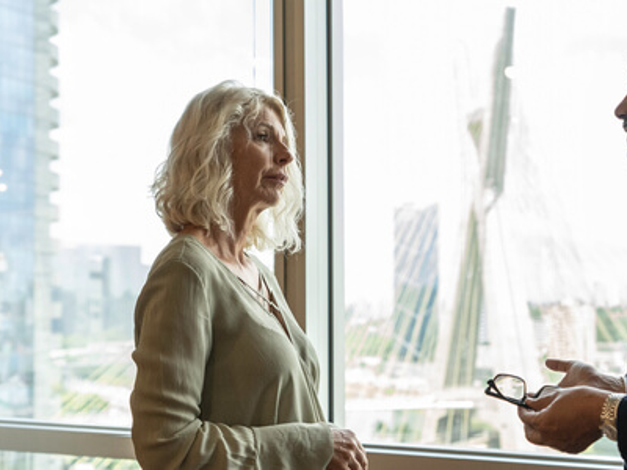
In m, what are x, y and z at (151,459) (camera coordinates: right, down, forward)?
(-0.31, 0.44, 1.86)

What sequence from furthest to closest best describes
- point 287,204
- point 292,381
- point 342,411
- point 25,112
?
1. point 25,112
2. point 342,411
3. point 287,204
4. point 292,381

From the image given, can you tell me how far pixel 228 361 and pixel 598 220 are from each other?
1160 millimetres

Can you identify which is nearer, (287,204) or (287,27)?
(287,204)

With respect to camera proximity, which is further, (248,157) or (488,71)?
(488,71)

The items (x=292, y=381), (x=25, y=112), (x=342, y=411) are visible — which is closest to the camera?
(x=292, y=381)

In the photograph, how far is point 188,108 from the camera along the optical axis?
2.20m

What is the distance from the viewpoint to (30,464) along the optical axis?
3479mm

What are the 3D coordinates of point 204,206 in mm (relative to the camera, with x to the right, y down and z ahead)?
(-238, -64, 2087)

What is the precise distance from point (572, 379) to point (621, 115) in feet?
1.64

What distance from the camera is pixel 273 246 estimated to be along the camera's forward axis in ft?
8.00

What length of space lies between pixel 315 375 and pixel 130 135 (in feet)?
4.75

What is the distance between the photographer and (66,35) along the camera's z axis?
3512mm

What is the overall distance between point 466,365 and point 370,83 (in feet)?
2.99

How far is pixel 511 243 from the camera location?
8.81ft

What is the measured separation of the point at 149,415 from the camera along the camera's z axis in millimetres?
1846

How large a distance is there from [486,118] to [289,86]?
618mm

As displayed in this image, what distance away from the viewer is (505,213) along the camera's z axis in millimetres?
2696

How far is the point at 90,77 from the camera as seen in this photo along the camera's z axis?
3.43 meters

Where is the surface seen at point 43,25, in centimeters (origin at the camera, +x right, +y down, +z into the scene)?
(-100, -78, 358)

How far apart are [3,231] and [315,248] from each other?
136 cm

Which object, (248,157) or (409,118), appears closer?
(248,157)

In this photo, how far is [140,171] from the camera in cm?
332
